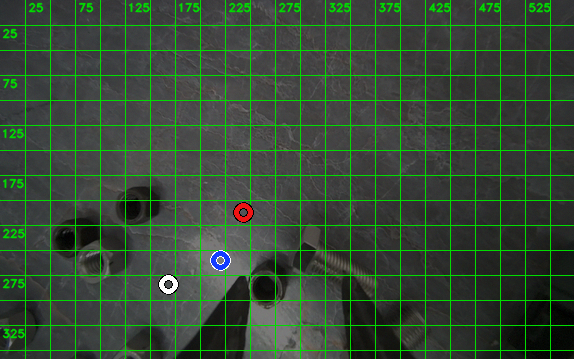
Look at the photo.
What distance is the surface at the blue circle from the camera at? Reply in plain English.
The distance between the lens and the surface at the blue circle is 5.2 inches.

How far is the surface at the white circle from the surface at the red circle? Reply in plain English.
The surface at the white circle and the surface at the red circle are 2.7 inches apart.

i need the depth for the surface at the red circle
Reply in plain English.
The camera is separated from the surface at the red circle by 5.2 inches.

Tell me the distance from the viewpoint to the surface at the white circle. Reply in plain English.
From the viewpoint of this photo, the surface at the white circle is 5.4 inches away.

